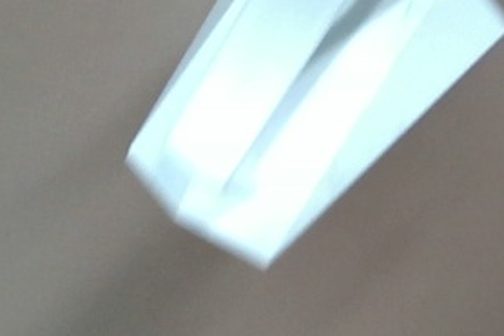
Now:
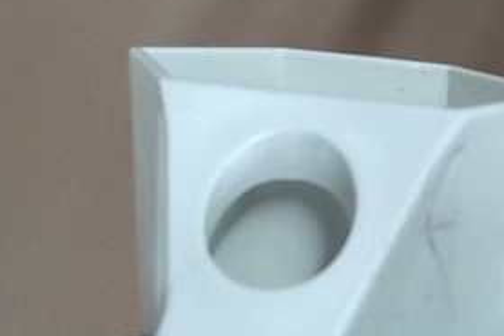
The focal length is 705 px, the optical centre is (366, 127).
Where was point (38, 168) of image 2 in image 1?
[55, 53]
